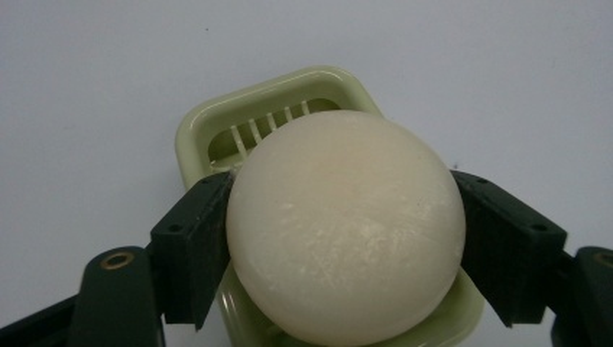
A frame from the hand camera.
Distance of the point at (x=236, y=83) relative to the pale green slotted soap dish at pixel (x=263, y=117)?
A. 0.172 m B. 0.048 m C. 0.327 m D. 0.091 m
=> B
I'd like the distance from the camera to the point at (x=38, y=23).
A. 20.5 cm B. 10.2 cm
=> A
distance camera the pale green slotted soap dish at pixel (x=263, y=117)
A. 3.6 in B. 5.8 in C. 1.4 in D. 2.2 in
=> B
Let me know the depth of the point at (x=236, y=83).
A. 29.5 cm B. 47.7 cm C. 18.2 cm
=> C
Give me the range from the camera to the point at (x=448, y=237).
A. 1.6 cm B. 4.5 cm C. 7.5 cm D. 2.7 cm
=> C
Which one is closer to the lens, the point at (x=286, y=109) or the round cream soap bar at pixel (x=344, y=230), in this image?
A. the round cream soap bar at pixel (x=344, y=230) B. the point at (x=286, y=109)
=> A
